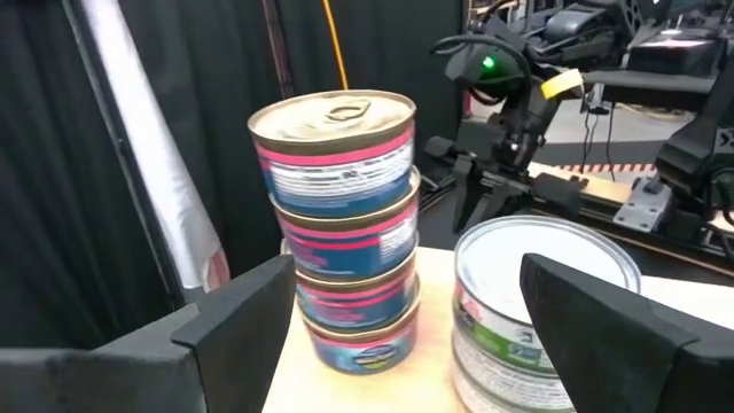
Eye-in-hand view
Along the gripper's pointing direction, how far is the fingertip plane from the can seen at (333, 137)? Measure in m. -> about 0.070 m
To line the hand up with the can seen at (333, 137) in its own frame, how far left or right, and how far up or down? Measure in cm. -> 2.7 cm to the left, 3.0 cm up
